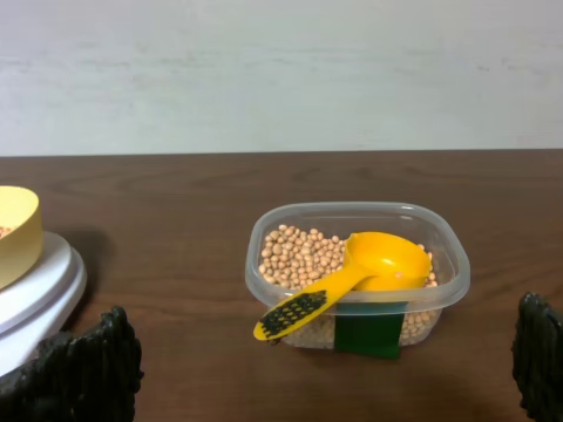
can u tell if the yellow scoop at column 386, row 263 is left or right of gripper right
fingertips to the yellow scoop at column 386, row 263, forward component along the tool axis only? [cm] Leave out the unit. 15.9
